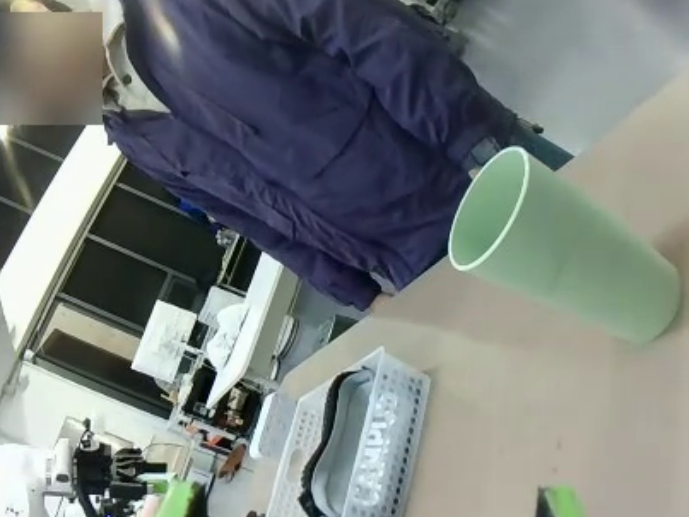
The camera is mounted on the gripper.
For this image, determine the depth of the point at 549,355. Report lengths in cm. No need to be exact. ~53cm
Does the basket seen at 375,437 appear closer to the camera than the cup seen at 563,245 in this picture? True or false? false
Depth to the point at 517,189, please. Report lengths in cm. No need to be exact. ~40cm
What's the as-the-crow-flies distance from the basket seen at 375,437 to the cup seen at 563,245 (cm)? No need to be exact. ~38cm
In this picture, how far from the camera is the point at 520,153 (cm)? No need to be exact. ~38cm
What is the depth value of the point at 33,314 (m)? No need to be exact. ~5.16m
